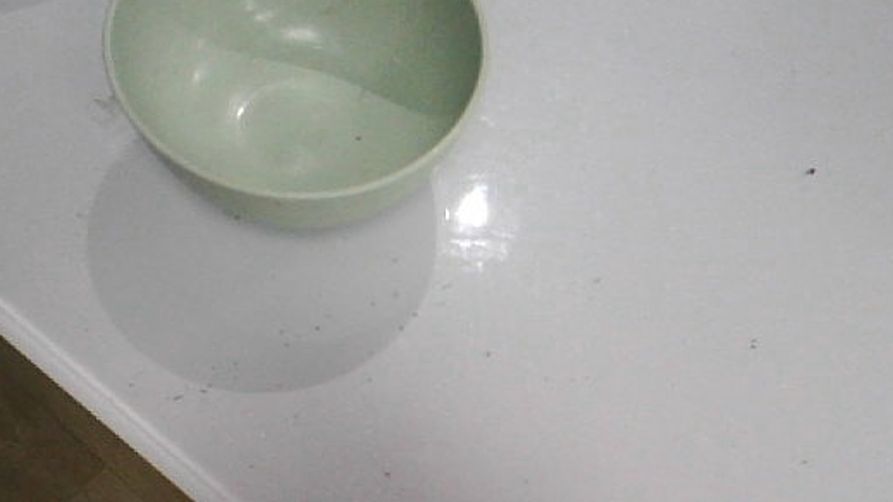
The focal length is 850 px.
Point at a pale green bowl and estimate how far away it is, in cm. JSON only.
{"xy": [308, 98], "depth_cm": 35.6}
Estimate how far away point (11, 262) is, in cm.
32.7
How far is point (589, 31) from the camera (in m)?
0.391
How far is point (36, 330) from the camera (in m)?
0.318
